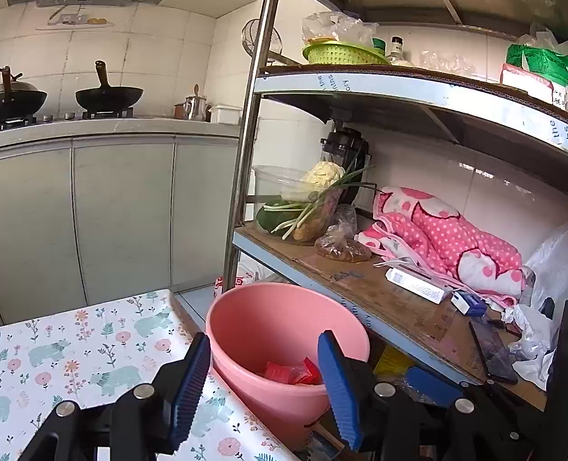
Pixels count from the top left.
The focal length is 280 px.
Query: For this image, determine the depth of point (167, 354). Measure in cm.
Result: 30 centimetres
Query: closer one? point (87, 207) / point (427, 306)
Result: point (427, 306)
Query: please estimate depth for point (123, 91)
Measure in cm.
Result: 90 centimetres
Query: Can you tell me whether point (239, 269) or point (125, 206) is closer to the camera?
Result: point (125, 206)
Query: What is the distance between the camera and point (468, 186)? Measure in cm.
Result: 63 centimetres
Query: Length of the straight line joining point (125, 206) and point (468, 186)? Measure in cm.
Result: 111 centimetres
